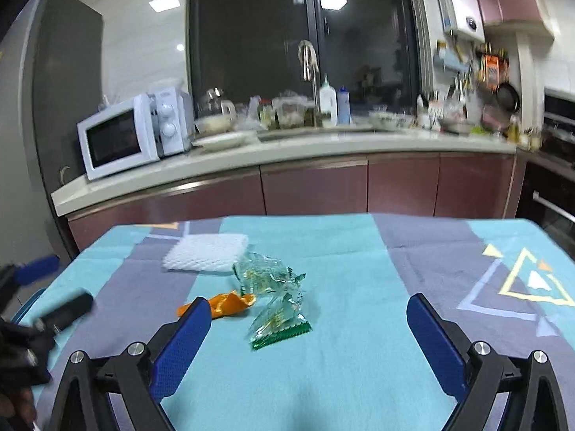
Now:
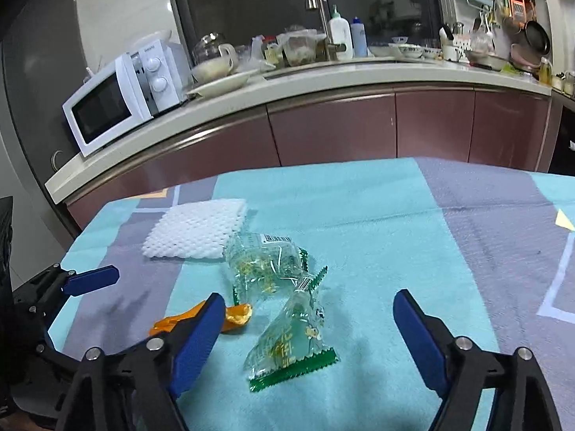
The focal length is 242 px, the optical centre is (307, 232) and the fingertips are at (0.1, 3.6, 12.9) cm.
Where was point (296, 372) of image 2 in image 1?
[284, 336]
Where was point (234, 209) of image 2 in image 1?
[239, 241]
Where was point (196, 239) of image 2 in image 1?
[209, 258]
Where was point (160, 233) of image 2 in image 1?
[179, 252]
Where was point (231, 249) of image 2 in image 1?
[241, 263]
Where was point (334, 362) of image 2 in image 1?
[308, 330]
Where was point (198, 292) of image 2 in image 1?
[210, 293]
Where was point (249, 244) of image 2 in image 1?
[255, 259]
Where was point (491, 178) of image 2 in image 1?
[431, 225]
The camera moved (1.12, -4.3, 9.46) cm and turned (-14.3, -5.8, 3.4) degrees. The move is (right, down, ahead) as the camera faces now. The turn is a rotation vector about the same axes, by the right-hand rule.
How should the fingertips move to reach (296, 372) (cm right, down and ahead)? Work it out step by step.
Same point in image 1: (284, 336)
Lens distortion: too large to triangulate
Estimated depth ~ 12.9 cm
Right of the camera ~ -0.7 cm
Down from the camera ~ 8.5 cm
From the fingertips = (right, down, depth) - fingertips = (-0.7, 8.5, 12.9) - (0.1, 3.6, 12.9) = (-0.8, 4.9, 0.0) cm
Between the fingers? no
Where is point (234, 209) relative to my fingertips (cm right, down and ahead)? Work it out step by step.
Same point in image 1: (239, 241)
Lens distortion: small
Without the rotation = (239, 241) rotated by (14.3, 5.8, -3.4) degrees = (263, 184)
Disparity in x = 263 - 234 = 29 px
Pixels from centre = 263 - 307 = -44 px
Depth = (focal length * move right - pixels from centre * move ahead) / disparity = (242 * 1.12 - (-44) * 9.46) / 29 = (271.04 - (-416.24)) / 29 = 687.28 / 29 = 23.7 cm
Right of the camera ~ -7.4 cm
Down from the camera ~ -2.3 cm
From the fingertips = (right, down, depth) - fingertips = (-7.4, -2.3, 23.7) - (0.1, 3.6, 12.9) = (-7.5, -5.9, 10.8) cm
Between the fingers? no
